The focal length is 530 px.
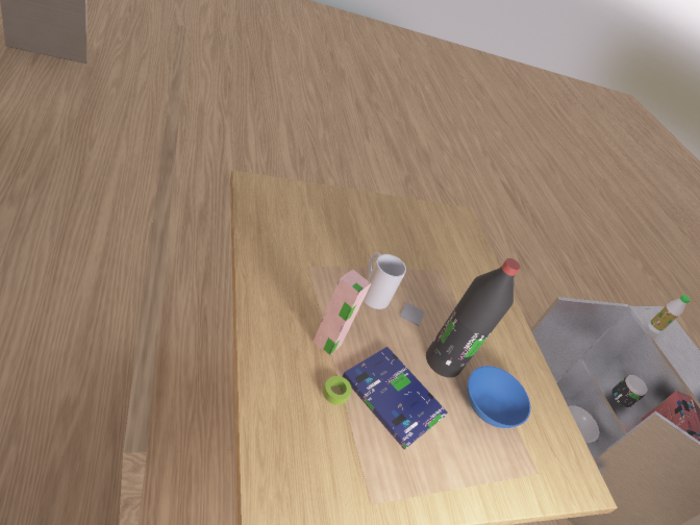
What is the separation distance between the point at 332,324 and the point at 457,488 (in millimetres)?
379

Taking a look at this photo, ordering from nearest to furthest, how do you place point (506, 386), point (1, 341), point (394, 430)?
point (394, 430) → point (506, 386) → point (1, 341)

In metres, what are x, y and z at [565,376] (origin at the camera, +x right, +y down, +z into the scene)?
(0.892, 0.471, 2.138)

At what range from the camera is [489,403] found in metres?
1.11

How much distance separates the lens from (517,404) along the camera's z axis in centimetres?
110.8

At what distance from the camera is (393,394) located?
1.04 metres

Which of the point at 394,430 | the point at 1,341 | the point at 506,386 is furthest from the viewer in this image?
the point at 1,341

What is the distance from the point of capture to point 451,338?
1.07m

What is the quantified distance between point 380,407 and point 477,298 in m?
0.28

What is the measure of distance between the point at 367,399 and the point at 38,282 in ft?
4.84

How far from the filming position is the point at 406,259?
1.38 m

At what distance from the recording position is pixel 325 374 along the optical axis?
1.05 m

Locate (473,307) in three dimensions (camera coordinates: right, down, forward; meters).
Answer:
(0.238, 0.087, 1.005)

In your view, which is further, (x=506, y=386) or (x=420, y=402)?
(x=506, y=386)

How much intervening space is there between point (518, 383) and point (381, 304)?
0.34 metres

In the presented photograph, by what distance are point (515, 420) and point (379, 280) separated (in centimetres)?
40.7

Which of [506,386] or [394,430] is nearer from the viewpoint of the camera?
[394,430]

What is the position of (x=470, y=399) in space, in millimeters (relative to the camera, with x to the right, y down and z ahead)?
(244, 276, 1056)

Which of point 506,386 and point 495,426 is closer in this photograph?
point 495,426

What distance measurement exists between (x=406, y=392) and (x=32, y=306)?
4.740ft

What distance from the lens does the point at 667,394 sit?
6.218 feet

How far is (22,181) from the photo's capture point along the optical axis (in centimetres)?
226.5

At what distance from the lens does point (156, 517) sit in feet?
5.00
